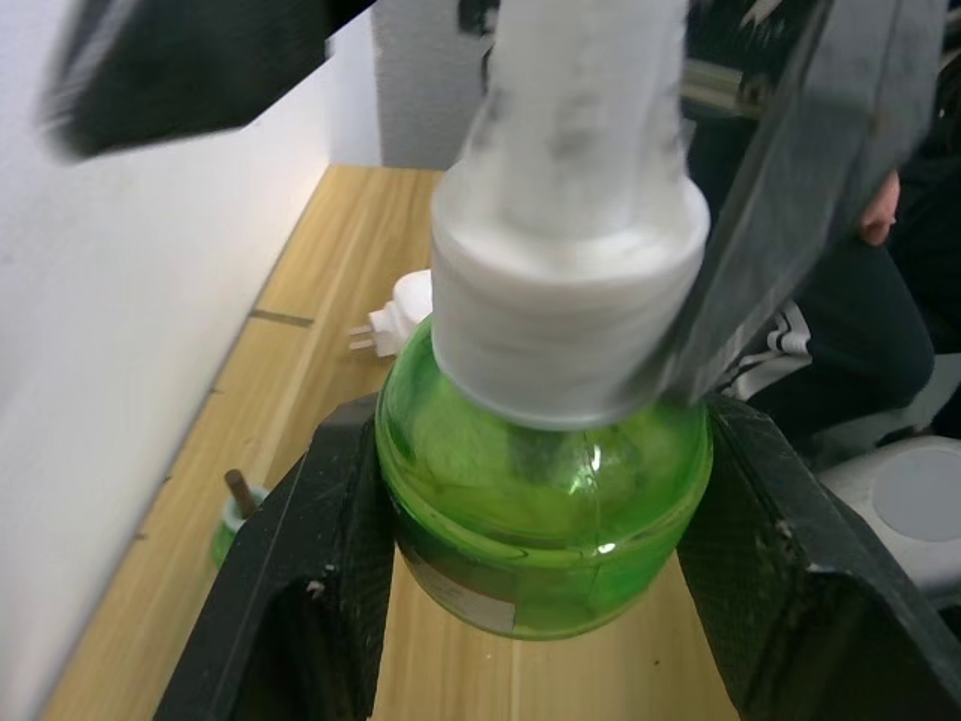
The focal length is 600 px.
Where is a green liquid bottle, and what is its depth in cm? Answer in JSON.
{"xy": [535, 533], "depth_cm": 6.1}
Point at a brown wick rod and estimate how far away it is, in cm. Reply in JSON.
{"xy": [237, 487], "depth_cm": 22.8}
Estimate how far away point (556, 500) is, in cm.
6.1
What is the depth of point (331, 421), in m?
0.075
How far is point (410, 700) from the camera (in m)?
0.243
